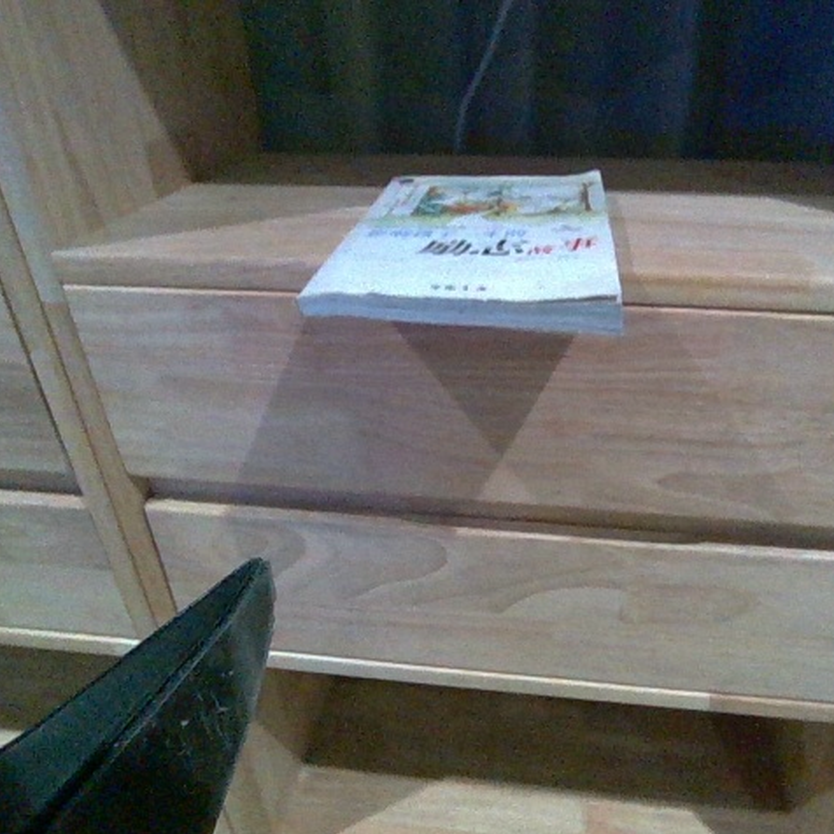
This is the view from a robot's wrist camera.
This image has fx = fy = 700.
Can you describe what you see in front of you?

A white paperback with a colourful picture and Chinese-style characters on its cover lies on a pale wooden surface, jutting out over the front edge. Below it are two wooden drawer fronts and an open compartment, and behind it is a dark backdrop with a thin cord hanging down. A dark, pointed gripper finger reaches in from the lower left.

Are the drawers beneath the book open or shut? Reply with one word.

Shut

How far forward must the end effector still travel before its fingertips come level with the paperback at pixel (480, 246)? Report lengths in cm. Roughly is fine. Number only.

27

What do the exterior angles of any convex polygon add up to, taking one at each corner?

They always add up to 360 degrees.

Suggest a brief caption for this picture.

Paperback overhanging a wooden ledge

